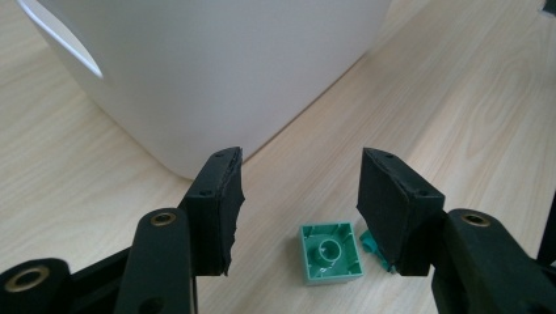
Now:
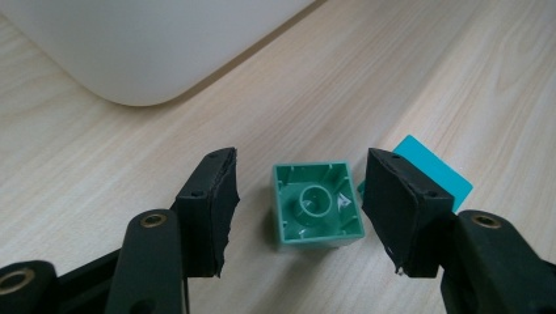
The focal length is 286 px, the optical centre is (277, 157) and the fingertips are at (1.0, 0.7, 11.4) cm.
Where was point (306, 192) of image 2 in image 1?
[323, 243]
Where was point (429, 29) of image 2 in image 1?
[413, 106]
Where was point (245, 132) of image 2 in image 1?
[277, 196]
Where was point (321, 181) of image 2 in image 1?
[333, 234]
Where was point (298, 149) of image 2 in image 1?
[315, 208]
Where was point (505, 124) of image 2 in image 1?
[473, 184]
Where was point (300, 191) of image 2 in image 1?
[319, 243]
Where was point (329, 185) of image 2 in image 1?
[338, 236]
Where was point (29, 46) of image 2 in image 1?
[121, 133]
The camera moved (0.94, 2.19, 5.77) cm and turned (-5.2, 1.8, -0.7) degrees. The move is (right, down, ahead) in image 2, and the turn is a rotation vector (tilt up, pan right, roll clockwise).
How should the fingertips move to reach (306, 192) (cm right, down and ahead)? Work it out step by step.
Match in image 1: (323, 243)
Lens distortion: small, but the point shifts too little to triangulate reliably
Estimated depth ≈ 10.2 cm
Right of the camera = (x − centre x) × depth / focal length = (306 − 277) × 10.2 / 286 = 1.0 cm
Down from the camera = (y − centre y) × depth / focal length = (192 − 157) × 10.2 / 286 = 1.2 cm
Offset = (right, down, depth) − fingertips = (1.0, 1.2, 10.2) − (1.0, 0.7, 11.4) = (0.0, 0.5, -1.2) cm
Between the fingers? yes
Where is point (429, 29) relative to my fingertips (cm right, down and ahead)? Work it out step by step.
Match in image 1: (413, 106)
Lens distortion: small
With the camera's turn undone = (413, 106) rotated by (5.2, -1.8, 0.7) degrees = (406, 81)
Shift in y = 81 − 29 = 52 px
Pixels from centre = 81 − 157 = -76 px
Depth = (focal length × move down − pixels from centre × move ahead) / shift = (286 × 2.19 − (-76) × 5.77) / 52 = (626.34 − (-438.52)) / 52 = 1064.86 / 52 = 20.5 cm
Right of the camera ≈ 11.0 cm
Down from the camera ≈ -9.3 cm
Offset = (right, down, depth) − fingertips = (11.0, -9.3, 20.5) − (1.0, 0.7, 11.4) = (10.0, -10.0, 9.1) cm
Between the fingers? no
